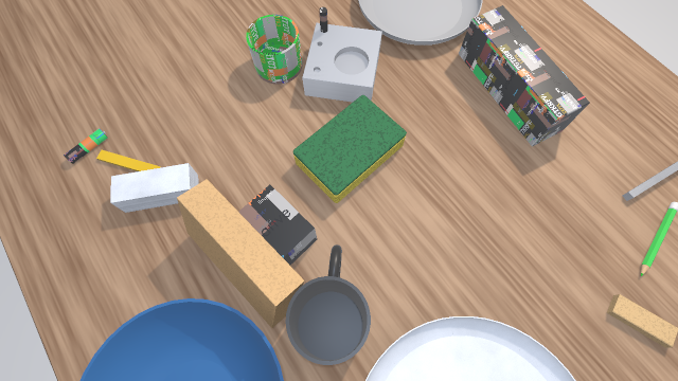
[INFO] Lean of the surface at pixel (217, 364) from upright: 87 degrees
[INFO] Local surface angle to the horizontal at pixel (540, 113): 90 degrees
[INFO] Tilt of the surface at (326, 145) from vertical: 90 degrees
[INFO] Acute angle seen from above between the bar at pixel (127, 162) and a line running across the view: 17 degrees
